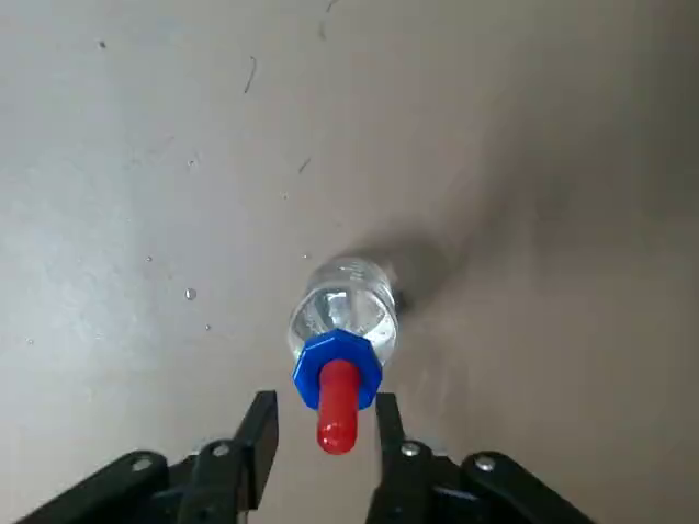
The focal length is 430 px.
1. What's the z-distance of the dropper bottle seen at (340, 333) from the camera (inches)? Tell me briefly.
From the viewpoint of this photo, the dropper bottle seen at (340, 333) is 6.8 inches away.
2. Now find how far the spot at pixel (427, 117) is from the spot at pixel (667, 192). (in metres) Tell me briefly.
distance from the spot at pixel (667, 192) to the spot at pixel (427, 117) is roughly 0.153 metres
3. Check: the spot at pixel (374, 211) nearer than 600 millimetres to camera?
Yes
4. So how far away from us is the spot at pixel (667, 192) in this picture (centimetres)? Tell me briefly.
The spot at pixel (667, 192) lies at roughly 25.4 centimetres from the camera.
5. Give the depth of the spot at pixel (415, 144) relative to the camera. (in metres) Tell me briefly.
The distance from the camera to the spot at pixel (415, 144) is 0.251 metres.
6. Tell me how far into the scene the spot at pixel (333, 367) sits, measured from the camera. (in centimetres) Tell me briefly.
The z-distance from the camera to the spot at pixel (333, 367) is 16.7 centimetres.
